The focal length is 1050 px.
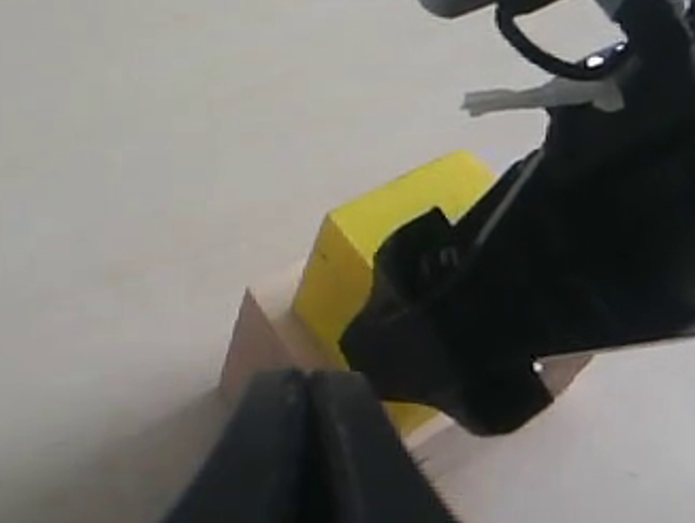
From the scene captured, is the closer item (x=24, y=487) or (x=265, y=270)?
(x=24, y=487)

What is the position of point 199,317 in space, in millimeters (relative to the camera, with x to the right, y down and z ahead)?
(-65, 24, 460)

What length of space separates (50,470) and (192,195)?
0.145 m

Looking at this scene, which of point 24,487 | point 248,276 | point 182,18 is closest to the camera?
point 24,487

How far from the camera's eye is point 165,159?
502 mm

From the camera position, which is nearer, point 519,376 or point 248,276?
point 519,376

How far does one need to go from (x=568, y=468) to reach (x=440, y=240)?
0.653 feet

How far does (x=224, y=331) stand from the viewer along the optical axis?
458mm

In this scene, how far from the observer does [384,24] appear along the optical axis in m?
0.585

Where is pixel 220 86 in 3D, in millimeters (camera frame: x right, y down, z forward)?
(-66, -90, 535)

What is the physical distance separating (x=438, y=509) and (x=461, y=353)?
194 millimetres

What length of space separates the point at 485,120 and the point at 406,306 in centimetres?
28.6

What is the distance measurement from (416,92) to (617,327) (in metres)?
0.329

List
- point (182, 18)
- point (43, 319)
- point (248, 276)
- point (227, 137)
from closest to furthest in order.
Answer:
point (43, 319) < point (248, 276) < point (227, 137) < point (182, 18)

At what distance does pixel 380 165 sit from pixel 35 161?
16.9 cm

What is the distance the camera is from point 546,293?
258 mm

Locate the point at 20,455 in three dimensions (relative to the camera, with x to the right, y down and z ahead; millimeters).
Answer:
(-127, 75, 411)

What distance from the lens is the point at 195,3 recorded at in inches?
22.18

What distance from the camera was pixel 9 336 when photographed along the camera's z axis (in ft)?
1.430

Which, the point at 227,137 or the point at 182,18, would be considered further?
the point at 182,18

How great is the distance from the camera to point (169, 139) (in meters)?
0.509

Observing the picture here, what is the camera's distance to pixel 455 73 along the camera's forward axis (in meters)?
0.576

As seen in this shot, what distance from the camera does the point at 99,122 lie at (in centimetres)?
50.6
